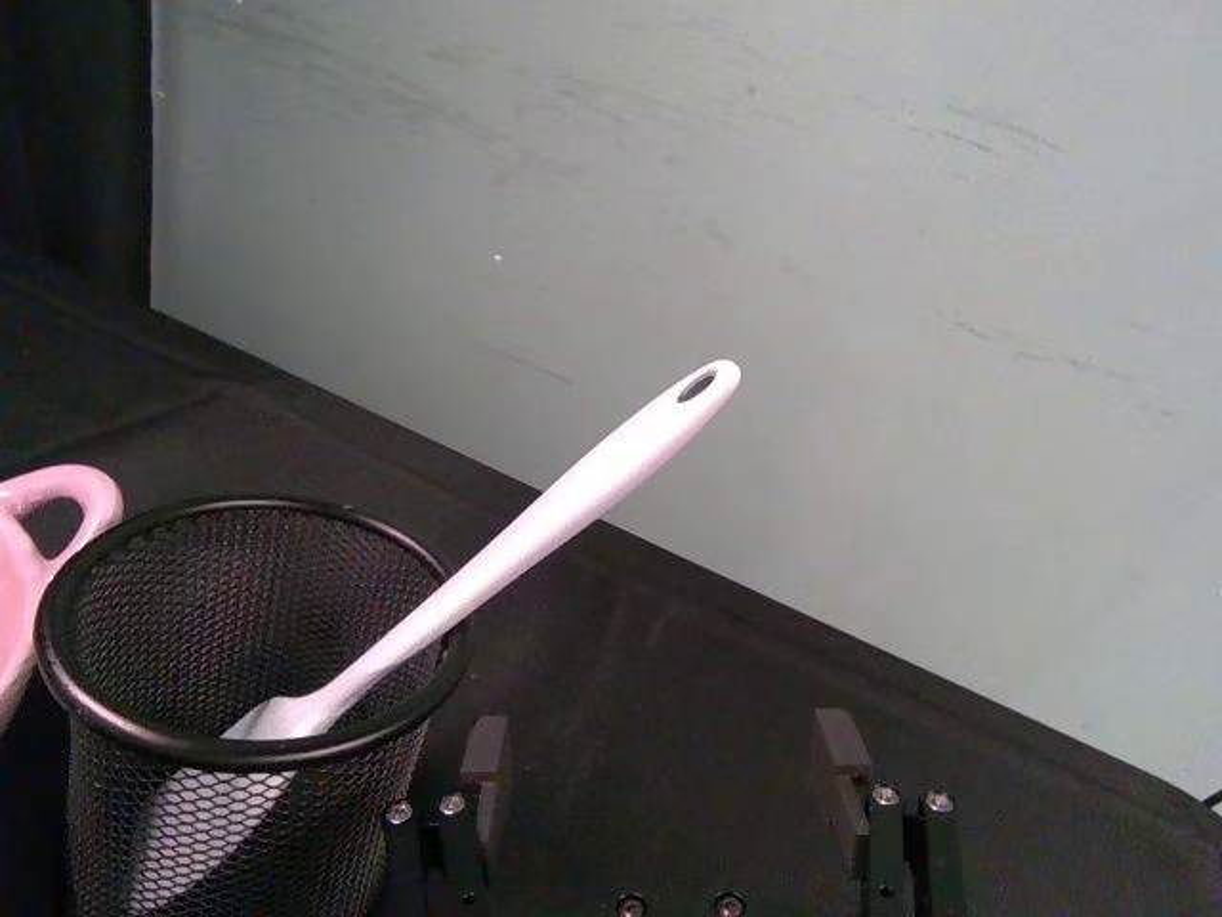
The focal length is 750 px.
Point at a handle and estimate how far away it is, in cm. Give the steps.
Position in the image: (642, 444)
Opposite edges: (327, 707), (736, 366)
Size in the image = √((736 − 327)² + (707 − 366)²) = 533 px
Real size ≈ 13.4 cm
Distance = focal length × real size ÷ size in the image = 750 × 13.4 ÷ 533 = 18.9 cm
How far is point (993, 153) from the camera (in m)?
0.58
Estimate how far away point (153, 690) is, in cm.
20.1
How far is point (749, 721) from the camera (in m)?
0.34
